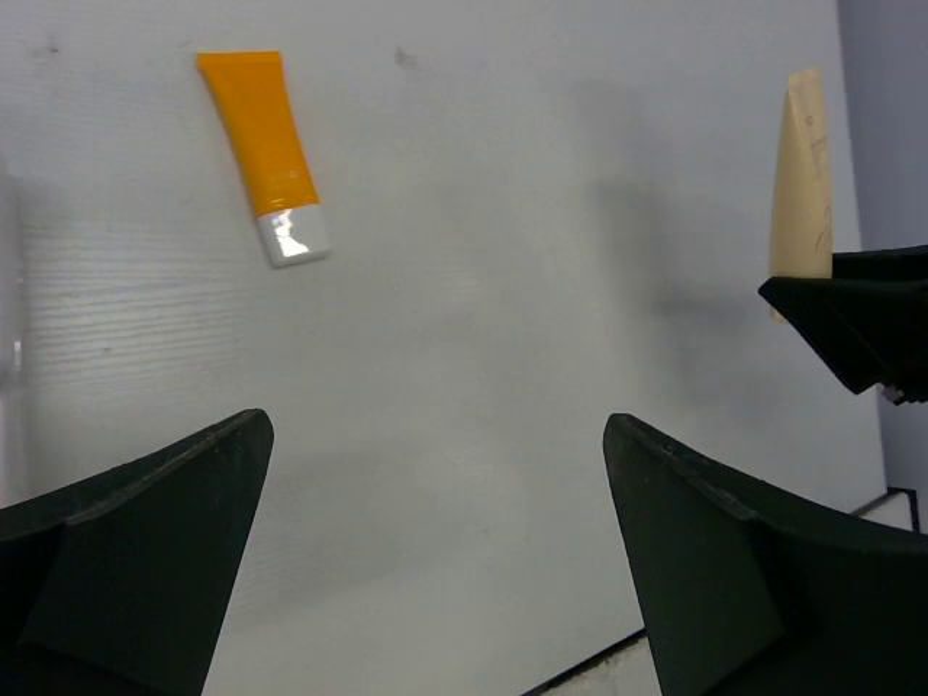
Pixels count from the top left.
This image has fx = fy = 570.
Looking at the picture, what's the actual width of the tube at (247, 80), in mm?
35

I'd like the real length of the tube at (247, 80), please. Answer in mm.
115

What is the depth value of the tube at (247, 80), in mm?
300

